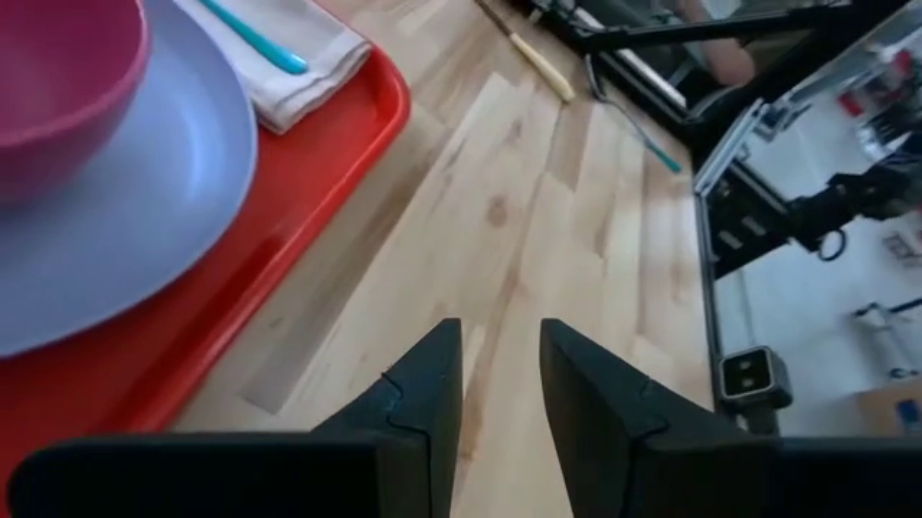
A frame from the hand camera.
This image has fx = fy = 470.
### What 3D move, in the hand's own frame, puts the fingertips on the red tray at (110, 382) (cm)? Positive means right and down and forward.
[-15.7, +5.6, +6.6]

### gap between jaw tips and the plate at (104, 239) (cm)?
20.6

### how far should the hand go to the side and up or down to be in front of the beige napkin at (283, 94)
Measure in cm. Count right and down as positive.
[-13.0, -5.6]

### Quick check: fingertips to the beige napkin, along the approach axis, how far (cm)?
22.6

